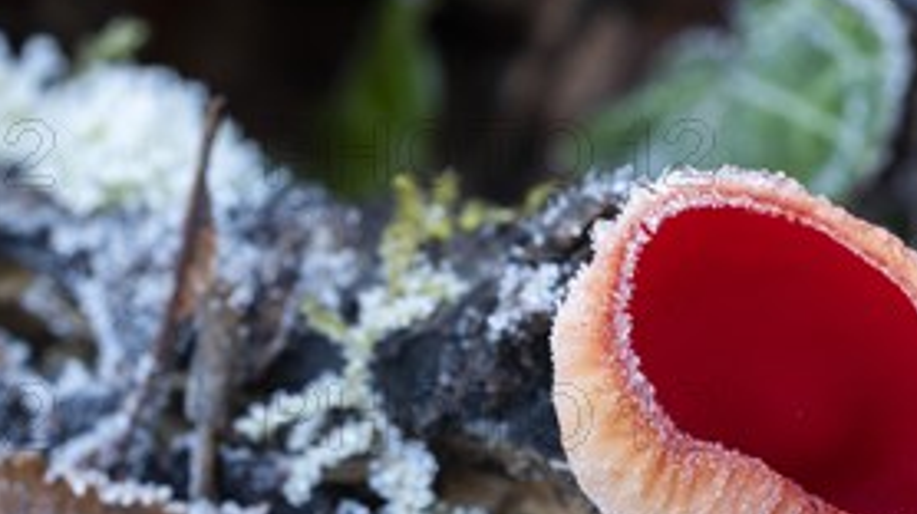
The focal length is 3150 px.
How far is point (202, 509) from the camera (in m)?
0.205
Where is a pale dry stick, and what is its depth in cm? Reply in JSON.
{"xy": [176, 298], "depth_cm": 21.1}
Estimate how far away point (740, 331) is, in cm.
18.9
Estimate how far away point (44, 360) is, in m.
0.219
